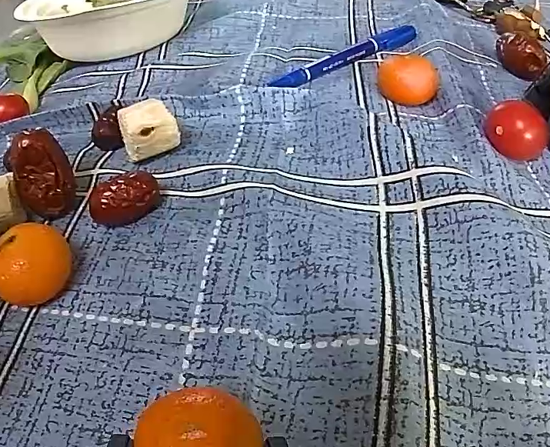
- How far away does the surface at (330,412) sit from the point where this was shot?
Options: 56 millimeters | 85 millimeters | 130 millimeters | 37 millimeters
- 130 millimeters
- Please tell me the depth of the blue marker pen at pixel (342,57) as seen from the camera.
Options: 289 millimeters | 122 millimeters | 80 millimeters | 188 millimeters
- 289 millimeters
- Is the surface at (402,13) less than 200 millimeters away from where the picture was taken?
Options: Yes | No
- No
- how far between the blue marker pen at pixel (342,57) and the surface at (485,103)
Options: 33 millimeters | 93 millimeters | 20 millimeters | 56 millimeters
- 93 millimeters
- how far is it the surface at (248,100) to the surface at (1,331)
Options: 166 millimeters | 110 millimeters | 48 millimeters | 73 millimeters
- 166 millimeters
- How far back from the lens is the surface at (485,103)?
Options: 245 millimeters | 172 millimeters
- 245 millimeters
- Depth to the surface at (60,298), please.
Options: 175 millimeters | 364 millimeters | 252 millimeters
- 175 millimeters
